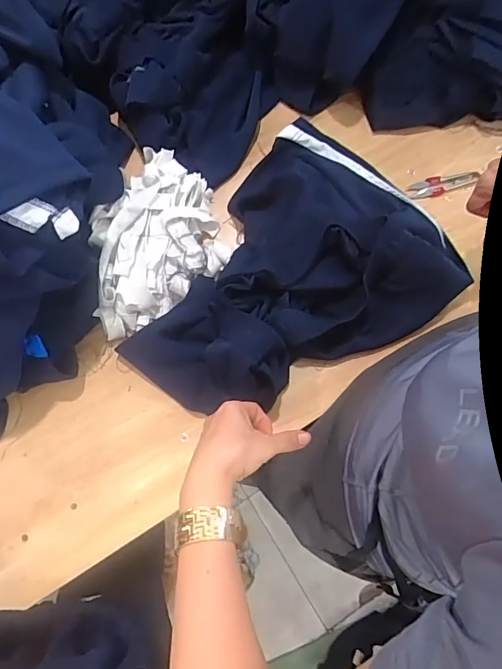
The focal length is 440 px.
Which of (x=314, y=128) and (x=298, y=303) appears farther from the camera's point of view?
(x=314, y=128)

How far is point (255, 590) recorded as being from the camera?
1182 millimetres

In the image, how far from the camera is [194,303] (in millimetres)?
565

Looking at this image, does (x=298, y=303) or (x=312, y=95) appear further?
(x=312, y=95)

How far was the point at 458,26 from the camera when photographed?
55.6 cm

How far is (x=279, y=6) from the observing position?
603 millimetres

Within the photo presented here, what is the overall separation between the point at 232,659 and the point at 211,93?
663mm

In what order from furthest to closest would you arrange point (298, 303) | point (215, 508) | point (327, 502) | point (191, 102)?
point (191, 102) → point (298, 303) → point (327, 502) → point (215, 508)

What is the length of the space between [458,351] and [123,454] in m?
0.423

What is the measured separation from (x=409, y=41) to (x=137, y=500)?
676 millimetres

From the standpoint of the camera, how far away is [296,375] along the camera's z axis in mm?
568

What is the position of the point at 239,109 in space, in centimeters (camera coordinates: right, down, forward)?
(-1.7, -33.4, 66.0)

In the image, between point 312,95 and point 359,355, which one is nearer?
point 359,355

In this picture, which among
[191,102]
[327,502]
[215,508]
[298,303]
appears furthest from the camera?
[191,102]

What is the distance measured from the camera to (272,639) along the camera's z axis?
44.94 inches

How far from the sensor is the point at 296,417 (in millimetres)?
554

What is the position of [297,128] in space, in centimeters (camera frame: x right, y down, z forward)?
(6.6, -29.0, 62.6)

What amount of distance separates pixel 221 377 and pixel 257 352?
0.053m

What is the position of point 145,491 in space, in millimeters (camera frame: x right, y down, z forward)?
(-129, 192, 544)

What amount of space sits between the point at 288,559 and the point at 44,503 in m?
0.852

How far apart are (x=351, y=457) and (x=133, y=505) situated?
0.877ft

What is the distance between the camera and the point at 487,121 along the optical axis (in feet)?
2.071

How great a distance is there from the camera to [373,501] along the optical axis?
0.440 m
